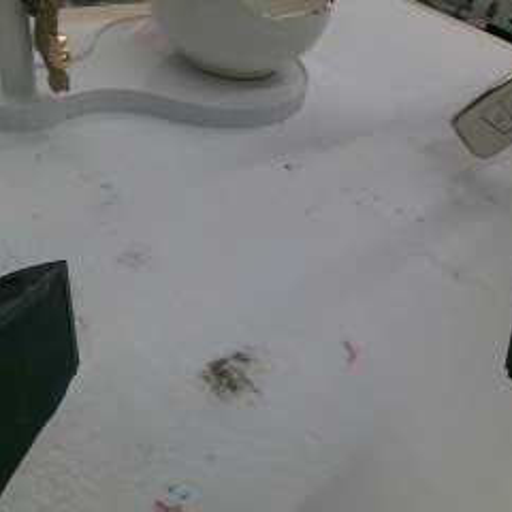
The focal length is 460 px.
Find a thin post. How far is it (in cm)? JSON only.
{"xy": [11, 50], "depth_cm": 25.3}
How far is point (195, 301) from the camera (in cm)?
20.6
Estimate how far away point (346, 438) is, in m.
0.175
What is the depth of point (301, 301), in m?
0.218
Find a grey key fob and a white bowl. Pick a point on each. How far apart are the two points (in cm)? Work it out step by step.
Grey key fob: at (510, 105), depth ≈ 31.9 cm
White bowl: at (242, 37), depth ≈ 29.7 cm
Gap in the image plane ≈ 19.0 cm
Depth gap = 31.9 - 29.7 = 2.2 cm
Straight-line distance = √(gap in the image plane² + depth gap²) = √(19.0² + 2.2²) = 19.1 cm
